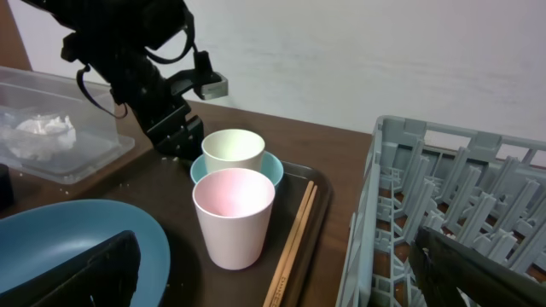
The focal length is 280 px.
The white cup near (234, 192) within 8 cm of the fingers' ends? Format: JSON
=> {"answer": false}
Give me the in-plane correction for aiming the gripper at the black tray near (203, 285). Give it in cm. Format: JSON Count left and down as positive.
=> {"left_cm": 6.5, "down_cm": 15.5}
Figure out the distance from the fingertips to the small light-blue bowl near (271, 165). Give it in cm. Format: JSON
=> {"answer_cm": 28.4}
